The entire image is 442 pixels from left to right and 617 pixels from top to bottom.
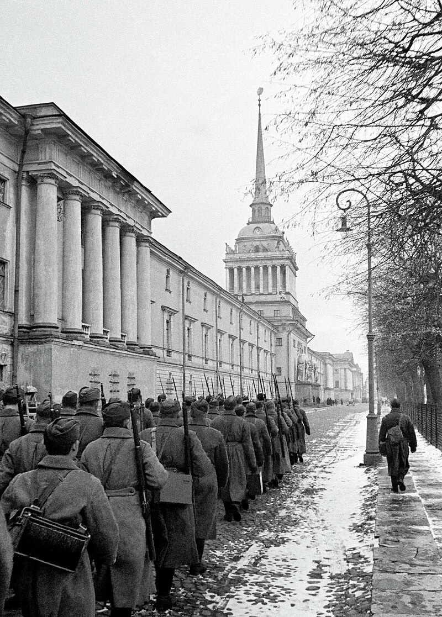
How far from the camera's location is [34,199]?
24672 millimetres

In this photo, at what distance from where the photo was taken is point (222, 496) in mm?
10367

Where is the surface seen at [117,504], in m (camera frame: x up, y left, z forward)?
(-1.61, 0.85, 5.29)

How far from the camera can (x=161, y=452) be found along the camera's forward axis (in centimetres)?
711

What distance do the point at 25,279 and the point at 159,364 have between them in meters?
17.8

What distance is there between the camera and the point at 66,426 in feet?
13.7

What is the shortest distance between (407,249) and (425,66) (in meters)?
3.69

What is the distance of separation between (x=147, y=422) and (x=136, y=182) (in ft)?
70.2

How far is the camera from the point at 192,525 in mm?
6758

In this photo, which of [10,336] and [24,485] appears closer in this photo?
[24,485]

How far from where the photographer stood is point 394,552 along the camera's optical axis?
7.42 metres

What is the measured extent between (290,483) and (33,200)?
51.2 ft

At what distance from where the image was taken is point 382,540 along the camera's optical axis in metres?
8.00

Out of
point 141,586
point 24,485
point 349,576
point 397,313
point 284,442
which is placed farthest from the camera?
point 397,313

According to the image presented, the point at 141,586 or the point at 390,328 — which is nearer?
the point at 141,586

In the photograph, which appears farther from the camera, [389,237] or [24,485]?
[389,237]

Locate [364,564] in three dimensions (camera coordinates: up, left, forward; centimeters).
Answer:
(-305, -170, 764)

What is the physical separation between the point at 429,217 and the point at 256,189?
2333mm

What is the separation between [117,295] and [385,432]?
20.4 meters

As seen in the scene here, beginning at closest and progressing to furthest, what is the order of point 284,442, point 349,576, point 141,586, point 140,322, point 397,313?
point 141,586 < point 349,576 < point 284,442 < point 397,313 < point 140,322

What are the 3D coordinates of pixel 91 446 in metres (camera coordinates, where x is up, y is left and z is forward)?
(-1.17, 1.10, 5.49)

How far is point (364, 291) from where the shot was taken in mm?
24109

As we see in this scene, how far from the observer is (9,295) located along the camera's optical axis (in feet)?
76.3
